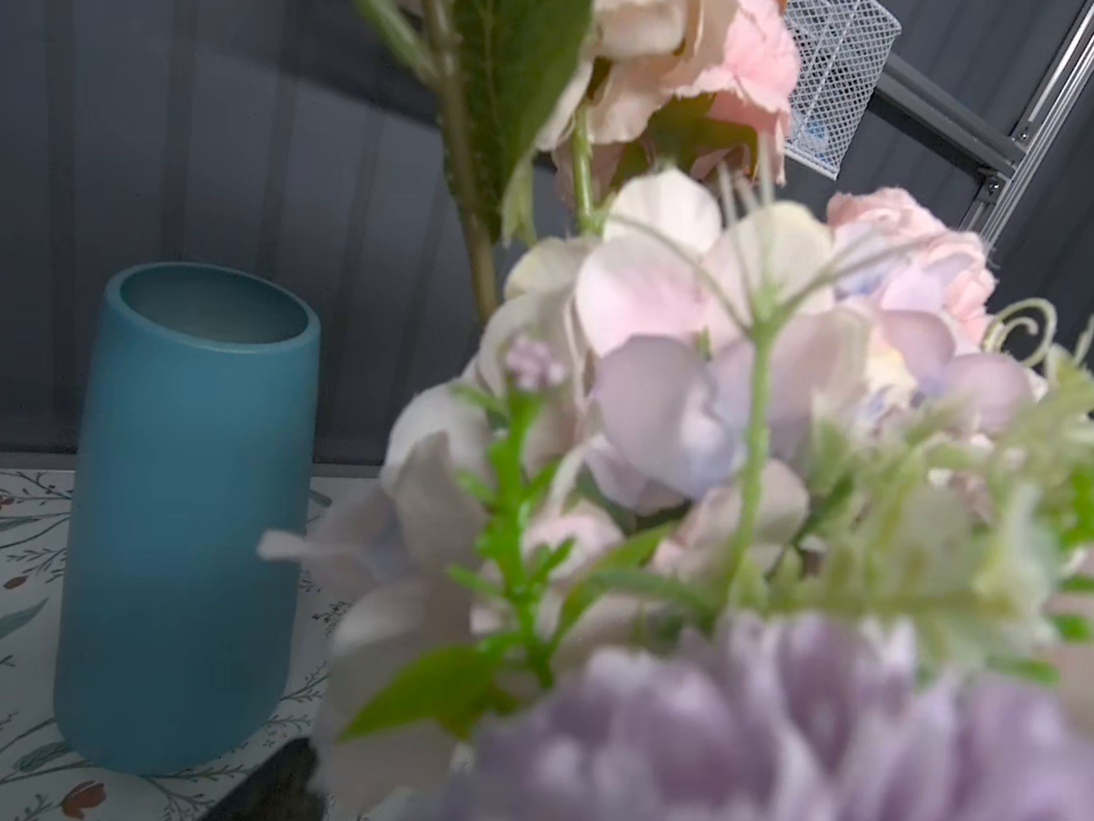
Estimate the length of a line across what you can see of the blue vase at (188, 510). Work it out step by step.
True span ≈ 22.2 cm
Edges: (160, 773), (215, 267)
Span in pixels = √((215 − 160)² + (773 − 267)²) = 509 px
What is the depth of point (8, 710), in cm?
29.3
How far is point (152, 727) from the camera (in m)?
0.275
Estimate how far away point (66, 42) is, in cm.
35.2
